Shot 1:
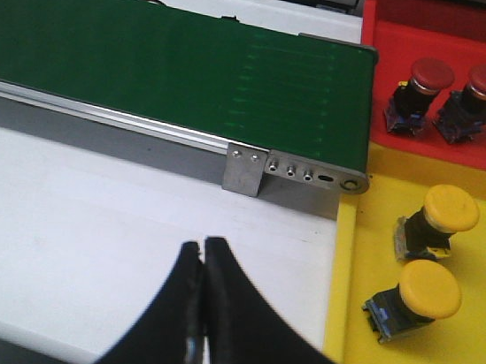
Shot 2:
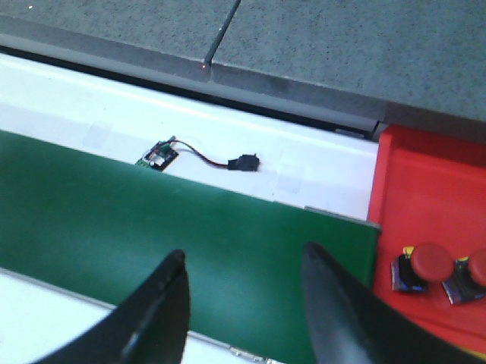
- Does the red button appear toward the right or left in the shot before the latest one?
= right
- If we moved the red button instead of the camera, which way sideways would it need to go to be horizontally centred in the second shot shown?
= left
